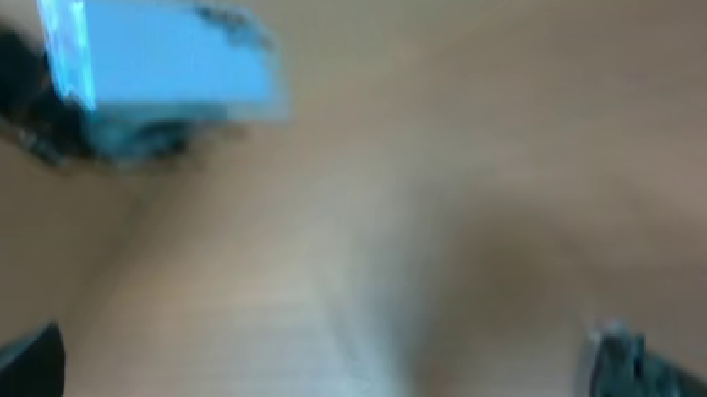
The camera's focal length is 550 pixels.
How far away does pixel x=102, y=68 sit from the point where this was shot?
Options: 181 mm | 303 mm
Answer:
303 mm
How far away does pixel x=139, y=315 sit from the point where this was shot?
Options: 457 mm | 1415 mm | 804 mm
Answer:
804 mm
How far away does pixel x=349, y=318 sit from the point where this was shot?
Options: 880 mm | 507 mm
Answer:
507 mm
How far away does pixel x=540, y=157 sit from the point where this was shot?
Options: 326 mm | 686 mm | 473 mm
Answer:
473 mm
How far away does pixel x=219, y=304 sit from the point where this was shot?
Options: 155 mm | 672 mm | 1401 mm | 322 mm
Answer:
672 mm
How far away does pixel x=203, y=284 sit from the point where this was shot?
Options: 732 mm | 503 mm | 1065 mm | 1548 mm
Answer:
732 mm
